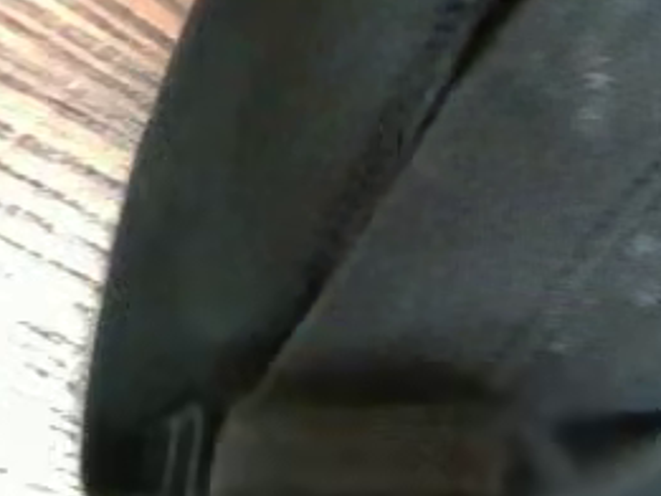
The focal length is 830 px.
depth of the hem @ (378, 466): 8.8 centimetres
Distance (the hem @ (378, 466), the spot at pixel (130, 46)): 4.9 centimetres
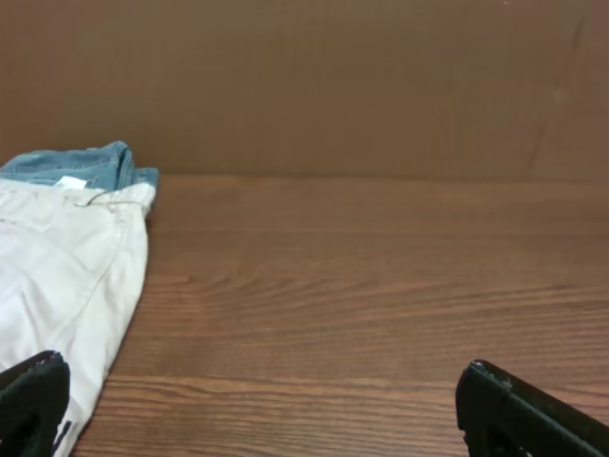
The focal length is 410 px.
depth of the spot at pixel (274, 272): 41.7 centimetres
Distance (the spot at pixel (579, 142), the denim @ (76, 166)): 70.2 centimetres
